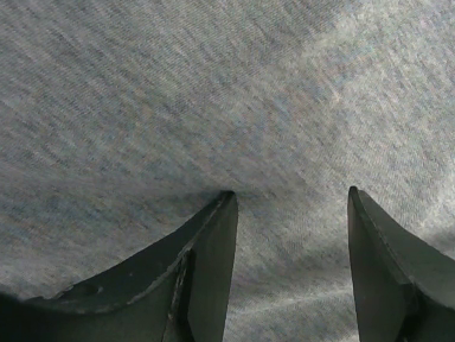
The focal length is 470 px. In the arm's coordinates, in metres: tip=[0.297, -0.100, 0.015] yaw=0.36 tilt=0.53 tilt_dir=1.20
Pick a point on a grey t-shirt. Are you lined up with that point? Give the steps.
Grey t-shirt: pixel (146, 36)
Where the gripper would land: (279, 189)
Error right in the image: about -0.036 m
Error up in the image: about 0.056 m
Image right, in the arm's axes = (cos(yaw), sin(yaw)) = (cos(0.36), sin(0.36)) = (0.936, 0.352)
Image up, in the arm's axes = (-sin(yaw), cos(yaw)) = (-0.352, 0.936)
Move = error right * image right + error up * image up = -0.036 * (0.936, 0.352) + 0.056 * (-0.352, 0.936) = (-0.053, 0.040) m
New position = tip + move = (0.297, -0.100) + (-0.053, 0.040) = (0.244, -0.060) m
Length of the move = sqrt((-0.053)^2 + 0.040^2) = 0.066 m
Lined up (within 0.02 m)? 0.066 >= 0.02, so no
